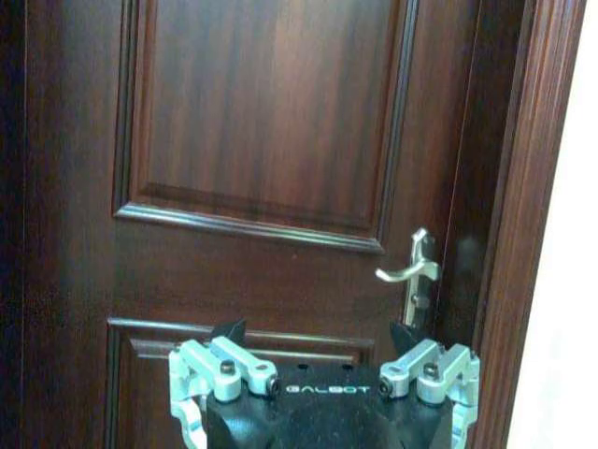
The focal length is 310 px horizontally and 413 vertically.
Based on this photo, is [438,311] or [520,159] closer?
[520,159]

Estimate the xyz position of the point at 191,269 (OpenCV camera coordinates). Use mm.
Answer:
(-186, 53, 493)

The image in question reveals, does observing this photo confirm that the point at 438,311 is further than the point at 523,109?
Yes

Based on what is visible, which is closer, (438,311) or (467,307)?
(467,307)

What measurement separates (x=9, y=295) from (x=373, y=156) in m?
0.566

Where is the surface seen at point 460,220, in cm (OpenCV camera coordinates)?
(26.8, -0.7, 53.0)

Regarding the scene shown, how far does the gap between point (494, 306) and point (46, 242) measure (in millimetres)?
679

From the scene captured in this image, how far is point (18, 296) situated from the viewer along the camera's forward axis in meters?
0.439

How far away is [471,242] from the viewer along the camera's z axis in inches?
19.92

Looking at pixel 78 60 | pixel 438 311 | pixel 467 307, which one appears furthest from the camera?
pixel 438 311

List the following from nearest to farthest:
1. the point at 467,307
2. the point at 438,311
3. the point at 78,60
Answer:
1. the point at 78,60
2. the point at 467,307
3. the point at 438,311

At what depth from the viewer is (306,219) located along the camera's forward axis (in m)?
0.519

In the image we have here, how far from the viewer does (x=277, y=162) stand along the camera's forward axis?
501 millimetres

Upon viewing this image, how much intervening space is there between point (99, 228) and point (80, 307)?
0.322 feet

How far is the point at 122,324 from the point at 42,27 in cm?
33.7

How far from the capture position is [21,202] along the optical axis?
1.418 ft

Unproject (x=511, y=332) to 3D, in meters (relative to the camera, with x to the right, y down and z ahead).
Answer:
(0.316, 0.123, 0.467)

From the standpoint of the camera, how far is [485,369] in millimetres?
469

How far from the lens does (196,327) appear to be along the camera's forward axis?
0.504 metres

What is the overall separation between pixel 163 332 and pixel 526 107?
615 mm

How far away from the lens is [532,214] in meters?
0.455

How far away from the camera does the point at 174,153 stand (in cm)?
47.3

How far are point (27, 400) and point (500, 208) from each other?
76.0cm
